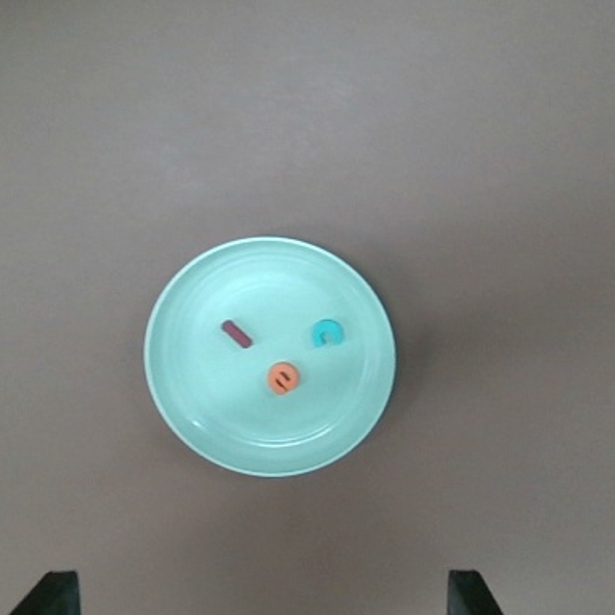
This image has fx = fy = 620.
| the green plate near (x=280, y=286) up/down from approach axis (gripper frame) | 0.08m up |
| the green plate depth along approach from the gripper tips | 0.34m |
